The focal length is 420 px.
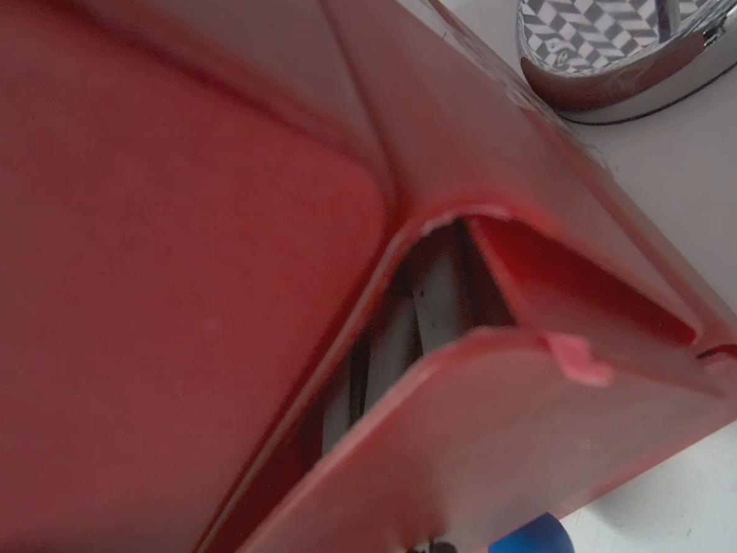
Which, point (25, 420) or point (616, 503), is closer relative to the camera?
point (25, 420)

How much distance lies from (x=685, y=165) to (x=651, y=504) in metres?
0.121

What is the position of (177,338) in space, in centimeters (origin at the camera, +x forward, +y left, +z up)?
(4.8, 2.2, -0.7)

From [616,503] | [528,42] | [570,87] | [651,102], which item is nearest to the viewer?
[616,503]

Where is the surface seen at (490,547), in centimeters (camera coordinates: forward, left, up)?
(13.1, -4.2, -8.6)

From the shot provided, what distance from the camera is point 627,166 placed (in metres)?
0.181

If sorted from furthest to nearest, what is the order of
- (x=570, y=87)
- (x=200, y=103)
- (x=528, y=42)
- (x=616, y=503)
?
(x=528, y=42) > (x=570, y=87) > (x=616, y=503) > (x=200, y=103)

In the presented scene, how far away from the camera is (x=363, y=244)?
1.95 inches

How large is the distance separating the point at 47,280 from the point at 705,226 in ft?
0.626

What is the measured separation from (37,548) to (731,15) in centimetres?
24.3

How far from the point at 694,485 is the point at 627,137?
13.4 centimetres

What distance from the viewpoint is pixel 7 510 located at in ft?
0.181

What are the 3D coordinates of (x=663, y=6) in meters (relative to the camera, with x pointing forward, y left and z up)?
(0.180, -0.124, 0.105)

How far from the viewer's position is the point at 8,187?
0.124ft

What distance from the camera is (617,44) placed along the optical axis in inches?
7.61

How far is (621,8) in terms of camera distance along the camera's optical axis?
196 millimetres

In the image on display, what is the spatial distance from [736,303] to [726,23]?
0.320 feet

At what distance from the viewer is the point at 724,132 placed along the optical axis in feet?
0.507

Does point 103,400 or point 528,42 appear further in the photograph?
point 528,42

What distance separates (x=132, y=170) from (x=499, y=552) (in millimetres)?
144

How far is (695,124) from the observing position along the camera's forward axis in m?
0.163

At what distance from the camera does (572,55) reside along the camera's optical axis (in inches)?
8.23

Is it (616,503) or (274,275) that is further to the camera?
(616,503)
